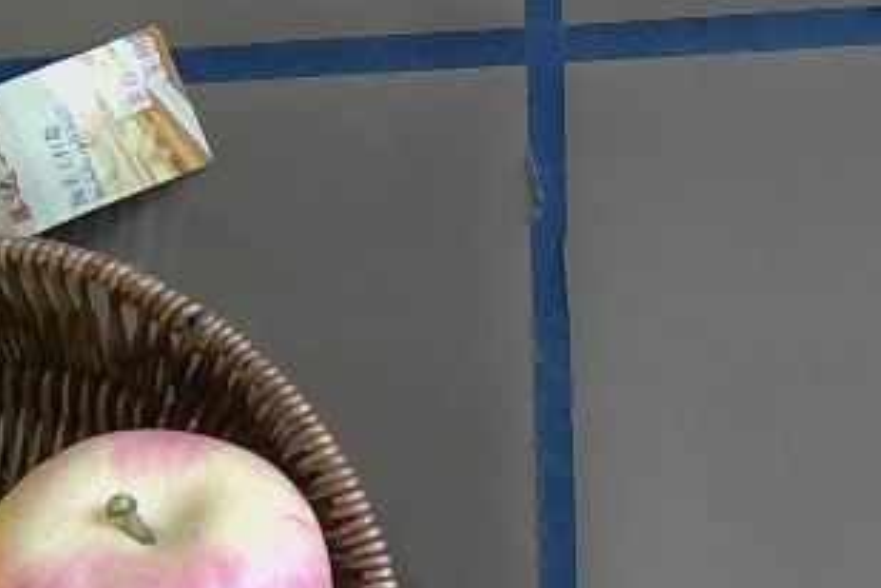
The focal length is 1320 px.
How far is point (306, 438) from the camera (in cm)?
31.7
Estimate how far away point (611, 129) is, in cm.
35.3
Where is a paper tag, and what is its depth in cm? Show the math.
Pixel: (89, 129)
Edges: (40, 70), (94, 206)
Apparent size = sqrt((94 - 40)**2 + (206 - 70)**2) = 146 px
True size ~ 4.1 cm
Depth = focal length * true size / apparent size = 1320 * 4.1 / 146 = 37.1 cm
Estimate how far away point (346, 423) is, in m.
0.36
